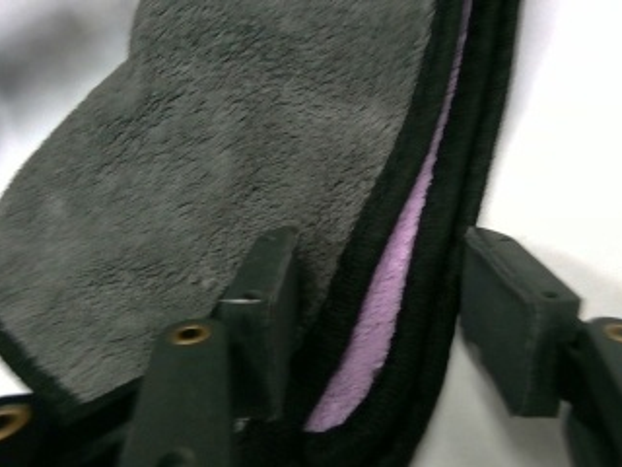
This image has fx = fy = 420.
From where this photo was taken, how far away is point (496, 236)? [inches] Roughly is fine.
3 inches
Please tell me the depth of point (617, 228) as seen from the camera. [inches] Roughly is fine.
4 inches
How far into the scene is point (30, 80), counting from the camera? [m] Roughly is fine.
0.23 metres
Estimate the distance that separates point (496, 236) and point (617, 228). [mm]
42 millimetres
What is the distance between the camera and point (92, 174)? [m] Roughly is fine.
0.12 metres
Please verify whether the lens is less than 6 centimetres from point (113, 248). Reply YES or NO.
NO
